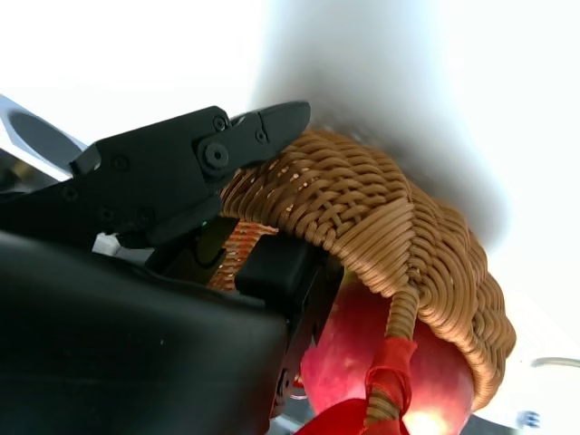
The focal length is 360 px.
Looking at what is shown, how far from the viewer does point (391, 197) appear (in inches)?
4.75

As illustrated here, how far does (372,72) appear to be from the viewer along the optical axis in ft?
0.520

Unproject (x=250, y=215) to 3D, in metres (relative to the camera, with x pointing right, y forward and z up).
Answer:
(-0.014, 0.118, 0.002)

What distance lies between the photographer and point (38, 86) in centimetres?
26.4

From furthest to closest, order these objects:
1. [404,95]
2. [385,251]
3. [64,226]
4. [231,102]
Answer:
[231,102] > [404,95] > [385,251] > [64,226]

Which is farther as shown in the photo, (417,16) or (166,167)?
(417,16)

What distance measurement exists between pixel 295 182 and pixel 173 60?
13.0 cm

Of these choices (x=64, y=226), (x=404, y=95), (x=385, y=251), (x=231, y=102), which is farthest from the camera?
(x=231, y=102)

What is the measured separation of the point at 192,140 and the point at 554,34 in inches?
4.94

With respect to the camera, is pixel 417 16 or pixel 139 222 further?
pixel 417 16

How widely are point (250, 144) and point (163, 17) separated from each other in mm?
126

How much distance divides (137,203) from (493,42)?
0.435 ft

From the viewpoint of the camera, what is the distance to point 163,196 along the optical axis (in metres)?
0.080

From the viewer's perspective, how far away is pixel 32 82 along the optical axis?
10.37 inches

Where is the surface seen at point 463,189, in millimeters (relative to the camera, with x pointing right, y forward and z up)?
(90, 188, 16)

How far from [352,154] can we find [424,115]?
56 mm

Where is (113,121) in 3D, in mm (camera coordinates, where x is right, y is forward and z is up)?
(-134, 265, 73)

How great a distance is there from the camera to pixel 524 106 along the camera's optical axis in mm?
142

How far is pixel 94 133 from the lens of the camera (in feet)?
0.944

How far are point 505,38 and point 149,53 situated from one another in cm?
17.6

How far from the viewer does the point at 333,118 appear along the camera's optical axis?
18.4cm

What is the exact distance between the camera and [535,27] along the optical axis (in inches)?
4.73

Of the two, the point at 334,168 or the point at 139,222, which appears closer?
the point at 139,222
